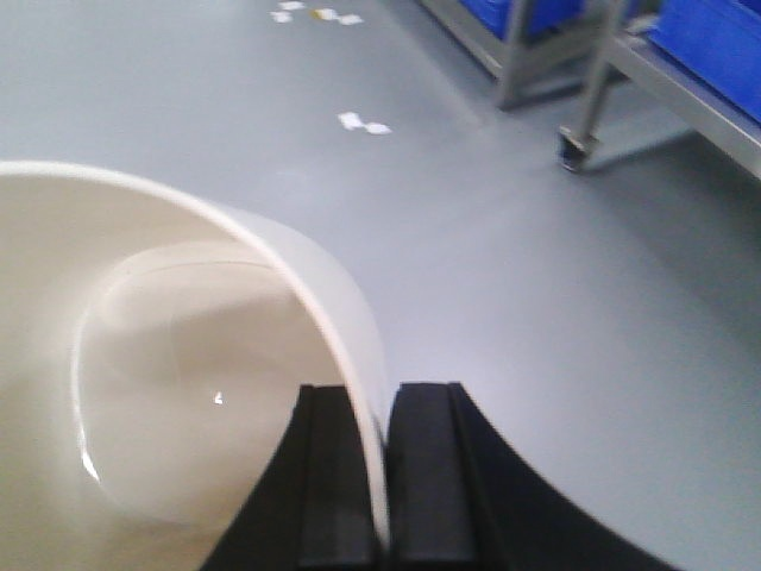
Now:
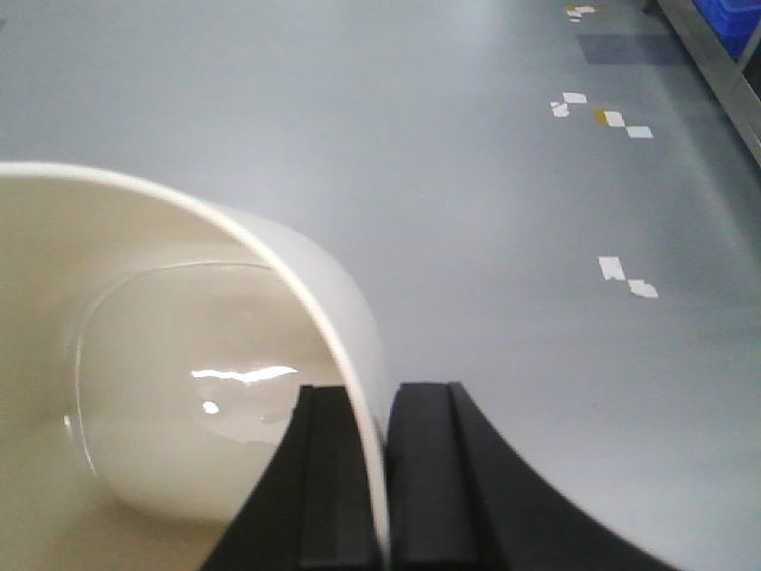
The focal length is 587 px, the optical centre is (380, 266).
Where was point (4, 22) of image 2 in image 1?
out of view
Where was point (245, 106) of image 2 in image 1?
[185, 118]
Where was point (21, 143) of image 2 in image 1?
out of view
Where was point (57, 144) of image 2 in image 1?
out of view
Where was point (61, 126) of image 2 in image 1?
out of view
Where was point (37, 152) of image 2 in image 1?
out of view
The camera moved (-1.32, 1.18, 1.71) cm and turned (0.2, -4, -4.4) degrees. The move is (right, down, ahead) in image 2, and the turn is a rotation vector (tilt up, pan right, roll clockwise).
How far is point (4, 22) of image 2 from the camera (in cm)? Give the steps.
Match in image 1: out of view, so can't triangulate
Estimated depth ≈ 209.8 cm
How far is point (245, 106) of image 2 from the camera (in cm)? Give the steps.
Match in image 1: (185, 118)
Lens distortion: small
Corrected for the turn = (185, 118) rotated by (-0.2, 4, 4.4) degrees = (241, 110)
Parallax in x = 241 - 245 = -4 px, too small to triangulate
Estimated depth ≈ 175.1 cm
